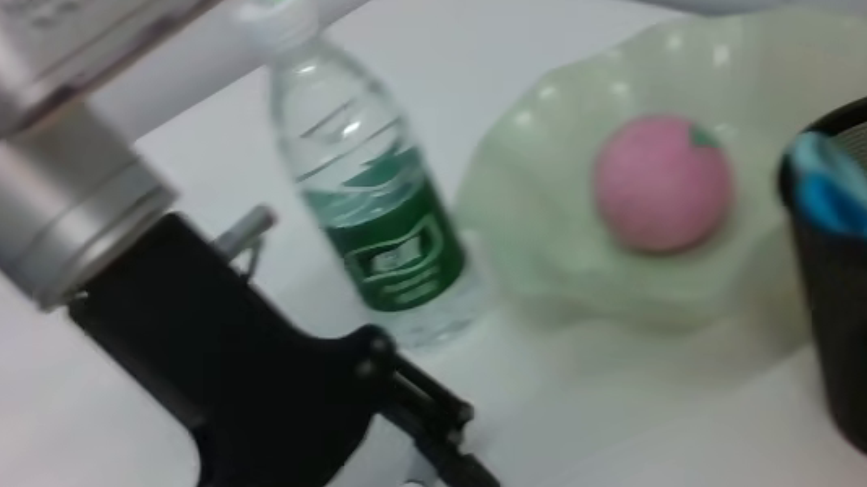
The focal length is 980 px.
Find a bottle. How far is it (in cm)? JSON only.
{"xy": [353, 155], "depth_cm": 41.6}
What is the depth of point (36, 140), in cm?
27.3
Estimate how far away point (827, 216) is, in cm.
29.7
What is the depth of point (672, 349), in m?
0.419
